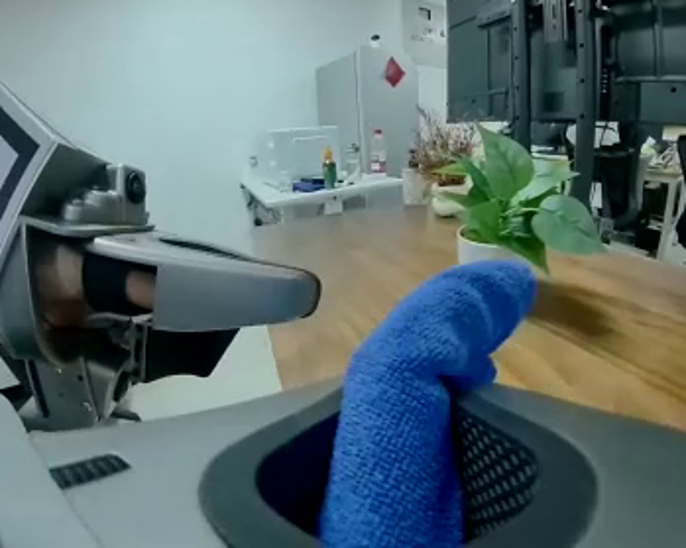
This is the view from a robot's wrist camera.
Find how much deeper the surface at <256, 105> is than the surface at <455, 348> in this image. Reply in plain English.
5.8 feet, approximately.
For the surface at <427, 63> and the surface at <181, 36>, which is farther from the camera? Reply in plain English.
The surface at <427, 63>, it's more distant.
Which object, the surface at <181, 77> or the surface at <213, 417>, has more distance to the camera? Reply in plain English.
The more distant is the surface at <181, 77>.
